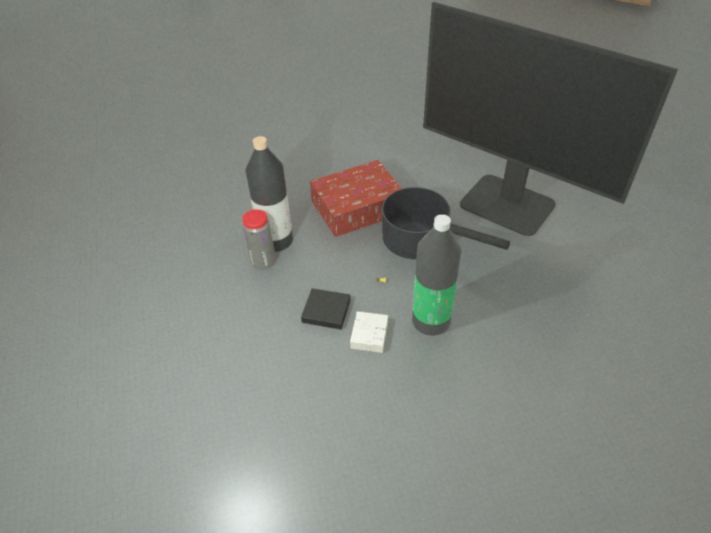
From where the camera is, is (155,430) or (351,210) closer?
(155,430)

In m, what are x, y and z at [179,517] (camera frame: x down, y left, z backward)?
(0.453, 0.317, -1.086)

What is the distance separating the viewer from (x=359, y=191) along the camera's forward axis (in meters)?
1.58

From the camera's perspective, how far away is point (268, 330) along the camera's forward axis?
53.84 inches

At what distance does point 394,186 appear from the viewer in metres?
1.59

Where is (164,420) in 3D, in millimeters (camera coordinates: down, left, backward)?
(312, 386, -1219)

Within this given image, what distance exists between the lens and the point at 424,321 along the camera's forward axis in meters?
1.32

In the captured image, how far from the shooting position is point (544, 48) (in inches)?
51.16

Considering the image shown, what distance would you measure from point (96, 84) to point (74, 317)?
107.4 centimetres

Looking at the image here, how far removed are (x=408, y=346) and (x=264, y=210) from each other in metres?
0.47

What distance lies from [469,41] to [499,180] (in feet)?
1.42

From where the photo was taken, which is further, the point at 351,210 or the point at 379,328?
the point at 351,210

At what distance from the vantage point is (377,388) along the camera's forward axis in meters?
1.26

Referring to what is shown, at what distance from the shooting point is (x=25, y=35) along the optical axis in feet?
7.86

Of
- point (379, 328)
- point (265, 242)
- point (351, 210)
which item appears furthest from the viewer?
point (351, 210)

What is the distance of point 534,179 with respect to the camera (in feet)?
5.61

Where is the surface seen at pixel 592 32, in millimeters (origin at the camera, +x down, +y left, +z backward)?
(-896, -906, -2302)

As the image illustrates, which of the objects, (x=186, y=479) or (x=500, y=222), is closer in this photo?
(x=186, y=479)

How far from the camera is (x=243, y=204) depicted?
1666 millimetres

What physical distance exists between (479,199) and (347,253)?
1.328ft

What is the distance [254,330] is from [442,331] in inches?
16.70

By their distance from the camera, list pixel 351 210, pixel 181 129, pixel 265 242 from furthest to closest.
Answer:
1. pixel 181 129
2. pixel 351 210
3. pixel 265 242

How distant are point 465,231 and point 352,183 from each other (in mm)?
350
